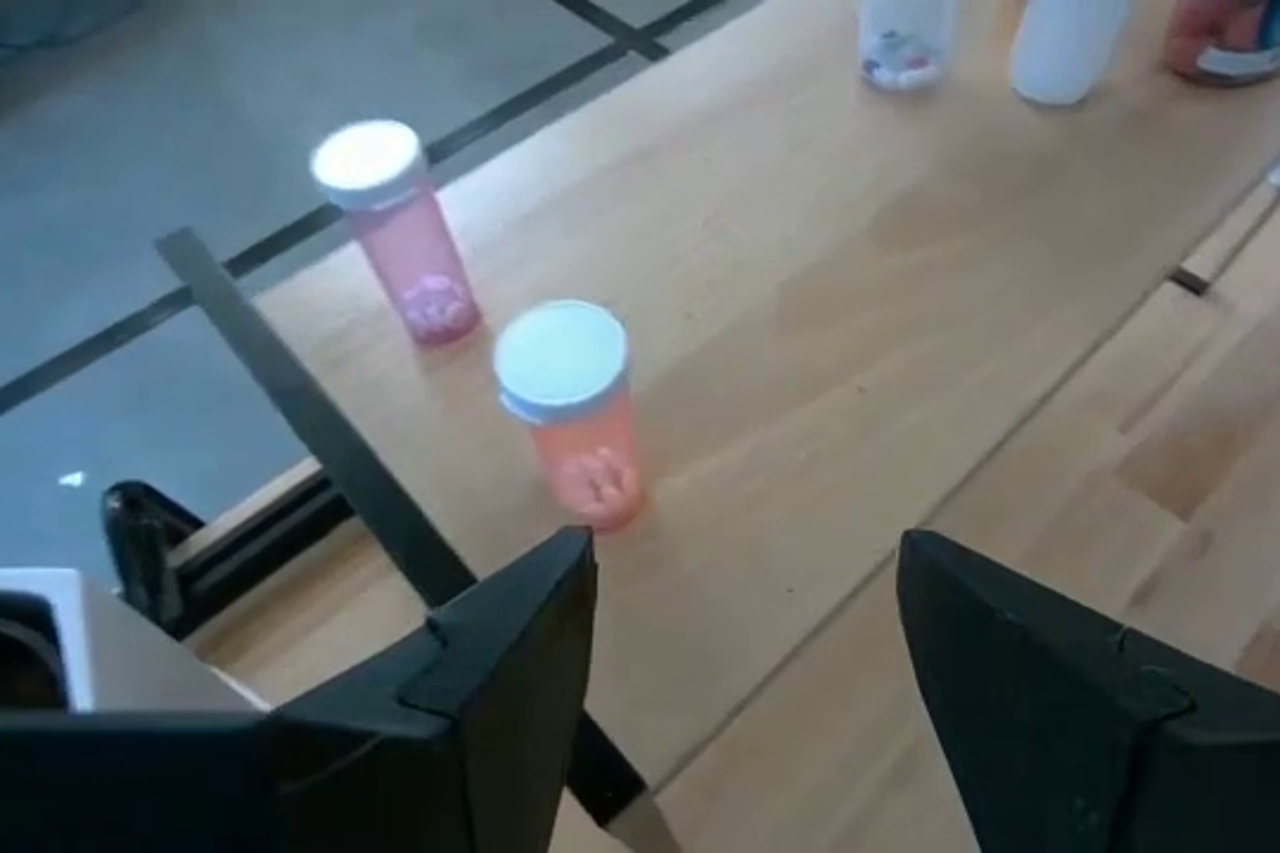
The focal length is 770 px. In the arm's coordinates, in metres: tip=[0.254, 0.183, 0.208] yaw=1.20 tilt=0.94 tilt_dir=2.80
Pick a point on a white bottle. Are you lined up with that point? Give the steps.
White bottle: pixel (1067, 48)
Spot straight below the gripper: (754, 711)
Error right in the picture ≈ 0.117 m
Error up in the picture ≈ 0.211 m
Picture right, in the arm's axes = (cos(yaw), sin(yaw)) = (cos(1.20), sin(1.20)) = (0.362, 0.932)
Picture up, in the arm's axes = (-sin(yaw), cos(yaw)) = (-0.932, 0.362)
Move = error right · picture right + error up · picture up = 0.117 · (0.362, 0.932) + 0.211 · (-0.932, 0.362) = (-0.154, 0.185) m
New position = tip + move = (0.254, 0.183) + (-0.154, 0.185) = (0.100, 0.368) m
Length of the move = √((-0.154)² + 0.185²) = 0.241 m
Lined up (within 0.02 m)? 0.241 ≥ 0.02, so no
